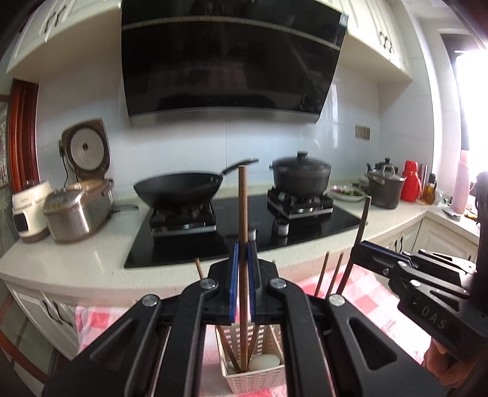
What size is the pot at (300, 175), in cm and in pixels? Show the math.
True span ≈ 22.3 cm
Edge pixels: (272, 162), (327, 185)
Span in pixels = √((327 − 272)² + (185 − 162)²) = 60 px
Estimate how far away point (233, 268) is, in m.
0.093
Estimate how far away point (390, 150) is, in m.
1.069
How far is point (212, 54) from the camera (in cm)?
52.8
